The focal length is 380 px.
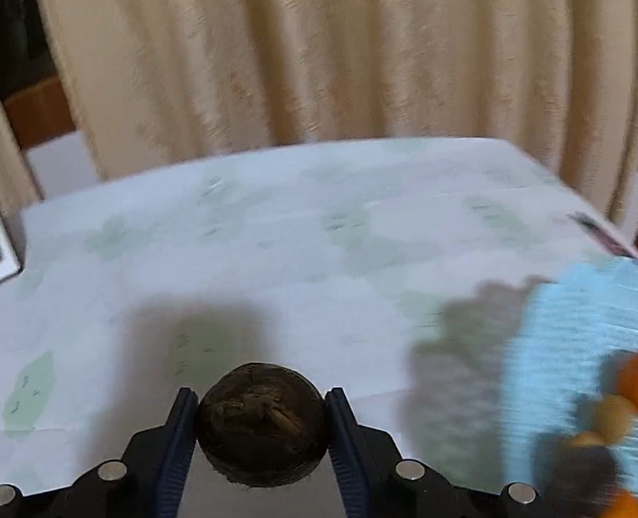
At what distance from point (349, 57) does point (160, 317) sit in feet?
1.80

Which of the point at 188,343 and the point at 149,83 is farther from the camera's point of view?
the point at 149,83

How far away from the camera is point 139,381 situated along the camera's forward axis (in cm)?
19.8

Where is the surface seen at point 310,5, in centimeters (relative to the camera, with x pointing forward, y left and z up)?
(54.8, -0.4, 43.5)

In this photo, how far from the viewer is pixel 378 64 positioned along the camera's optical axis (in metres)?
0.55

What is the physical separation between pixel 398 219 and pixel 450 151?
17.3cm

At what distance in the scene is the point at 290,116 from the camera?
0.57 m

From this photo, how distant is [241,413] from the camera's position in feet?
0.32

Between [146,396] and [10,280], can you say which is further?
[10,280]

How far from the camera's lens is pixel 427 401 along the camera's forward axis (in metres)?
0.18

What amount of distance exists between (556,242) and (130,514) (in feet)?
1.12

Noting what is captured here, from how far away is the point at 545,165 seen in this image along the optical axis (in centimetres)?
70.1

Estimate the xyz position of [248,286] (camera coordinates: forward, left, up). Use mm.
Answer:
(259, 48, -19)

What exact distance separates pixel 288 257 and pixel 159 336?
0.11 metres

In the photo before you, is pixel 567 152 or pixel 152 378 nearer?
pixel 152 378

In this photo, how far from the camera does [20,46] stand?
578 millimetres

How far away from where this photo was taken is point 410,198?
0.34m

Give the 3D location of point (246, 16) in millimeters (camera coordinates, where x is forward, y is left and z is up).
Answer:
(537, 102, 410)

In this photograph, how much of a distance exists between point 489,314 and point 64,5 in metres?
0.65

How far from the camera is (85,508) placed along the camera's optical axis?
0.05 metres

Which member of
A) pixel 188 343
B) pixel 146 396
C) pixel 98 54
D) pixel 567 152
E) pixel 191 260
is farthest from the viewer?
pixel 567 152

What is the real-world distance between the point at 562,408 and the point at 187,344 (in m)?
0.22

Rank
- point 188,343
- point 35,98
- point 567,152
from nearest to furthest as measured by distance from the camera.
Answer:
point 188,343 < point 35,98 < point 567,152
